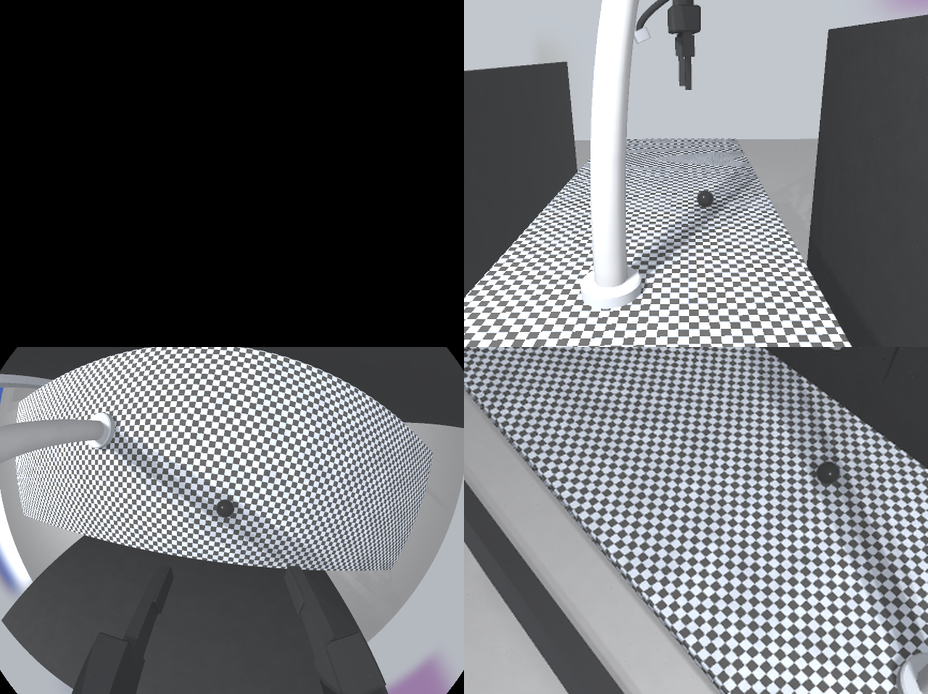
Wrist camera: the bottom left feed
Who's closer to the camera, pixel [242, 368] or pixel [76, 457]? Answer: pixel [242, 368]
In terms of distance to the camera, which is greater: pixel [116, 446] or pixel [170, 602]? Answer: pixel [170, 602]
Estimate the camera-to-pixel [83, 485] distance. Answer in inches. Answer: 13.8
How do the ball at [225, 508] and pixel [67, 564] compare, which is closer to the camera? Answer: ball at [225, 508]
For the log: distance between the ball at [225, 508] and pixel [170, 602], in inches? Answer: 22.2
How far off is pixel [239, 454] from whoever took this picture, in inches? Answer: 13.4
